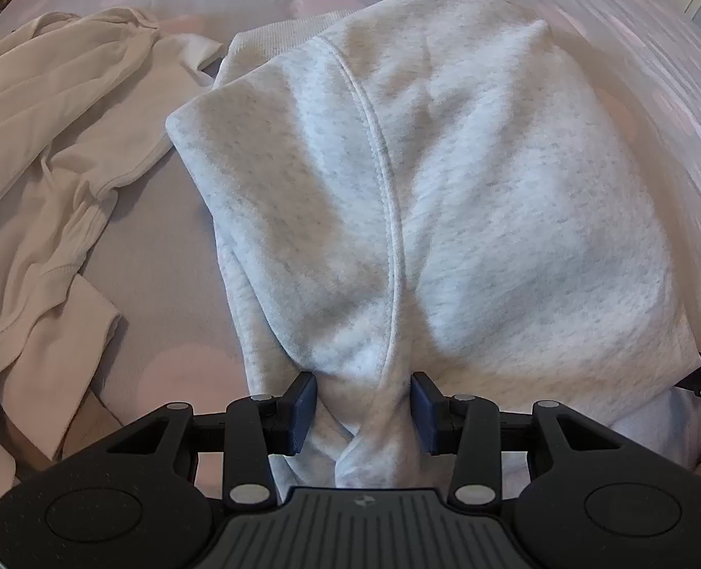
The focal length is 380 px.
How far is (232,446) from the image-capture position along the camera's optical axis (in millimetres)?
75

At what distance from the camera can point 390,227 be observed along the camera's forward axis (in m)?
0.138

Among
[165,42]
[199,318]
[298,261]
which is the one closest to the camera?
[298,261]

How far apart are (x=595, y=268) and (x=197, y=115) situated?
180 mm

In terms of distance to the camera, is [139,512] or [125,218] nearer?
[139,512]

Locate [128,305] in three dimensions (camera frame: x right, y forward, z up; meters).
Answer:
(-0.111, 0.169, -0.010)

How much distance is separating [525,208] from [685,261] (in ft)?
0.682

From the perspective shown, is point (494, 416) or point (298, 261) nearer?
point (494, 416)

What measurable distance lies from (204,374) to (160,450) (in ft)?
0.334

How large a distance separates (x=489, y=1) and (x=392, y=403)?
0.689 ft

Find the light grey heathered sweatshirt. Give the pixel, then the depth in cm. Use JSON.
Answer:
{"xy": [464, 195], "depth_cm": 13.9}

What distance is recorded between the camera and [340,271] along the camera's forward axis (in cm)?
13.5

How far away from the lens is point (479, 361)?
13.9 centimetres

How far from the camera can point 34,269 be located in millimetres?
159

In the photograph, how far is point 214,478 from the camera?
146mm

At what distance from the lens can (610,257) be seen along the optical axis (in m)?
0.136

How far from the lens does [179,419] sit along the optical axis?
8.3 centimetres

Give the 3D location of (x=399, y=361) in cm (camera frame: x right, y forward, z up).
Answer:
(1.7, 12.7, -2.6)
